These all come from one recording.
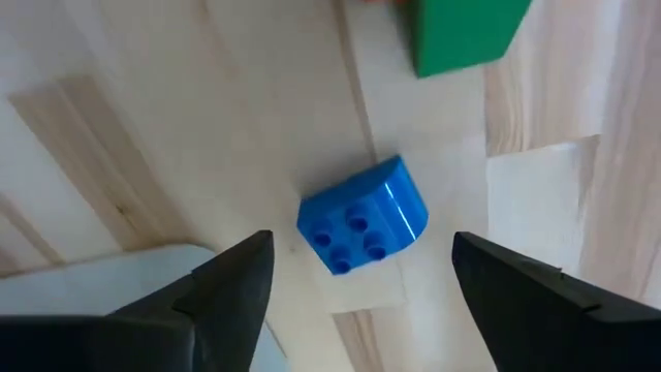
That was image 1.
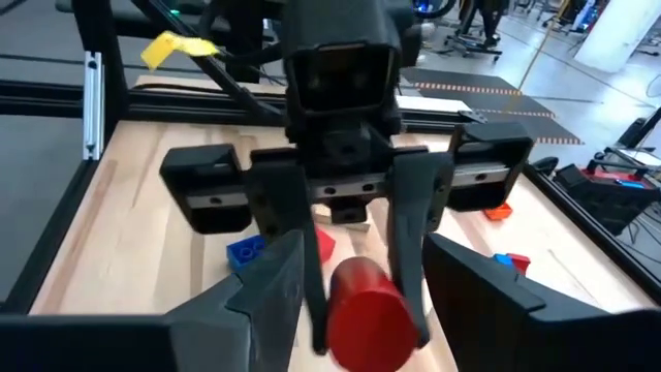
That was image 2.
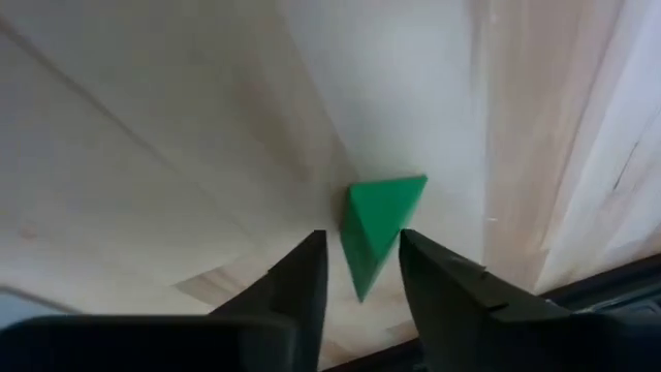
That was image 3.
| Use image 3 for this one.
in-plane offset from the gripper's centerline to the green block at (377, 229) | 0.1 inches right, then 0.1 inches up. |
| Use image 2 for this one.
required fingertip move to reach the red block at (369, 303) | 0.0 inches left, then 0.7 inches down, then 0.3 inches back. |
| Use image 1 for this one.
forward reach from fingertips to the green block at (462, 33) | 0.5 inches. |
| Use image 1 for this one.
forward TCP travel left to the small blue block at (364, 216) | 0.8 inches. |
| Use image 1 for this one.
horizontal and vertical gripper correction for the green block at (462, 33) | 1.0 inches right, then 2.5 inches up. |
